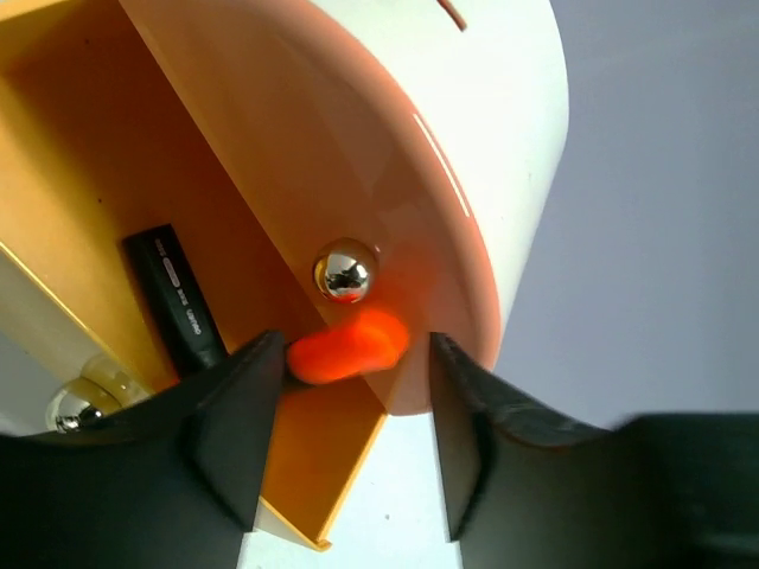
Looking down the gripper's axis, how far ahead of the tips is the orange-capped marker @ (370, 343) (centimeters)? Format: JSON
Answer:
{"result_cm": 1.2}
